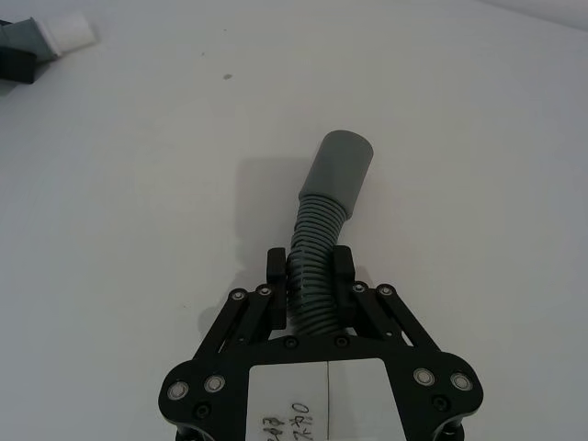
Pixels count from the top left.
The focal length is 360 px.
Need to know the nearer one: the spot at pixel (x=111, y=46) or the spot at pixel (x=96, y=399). The spot at pixel (x=96, y=399)
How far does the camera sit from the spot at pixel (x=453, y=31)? 23.7 cm
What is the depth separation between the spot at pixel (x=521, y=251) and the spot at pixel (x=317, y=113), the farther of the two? 3.3 cm
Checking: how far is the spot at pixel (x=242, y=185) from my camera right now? 19.1 cm
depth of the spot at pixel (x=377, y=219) 18.4 cm
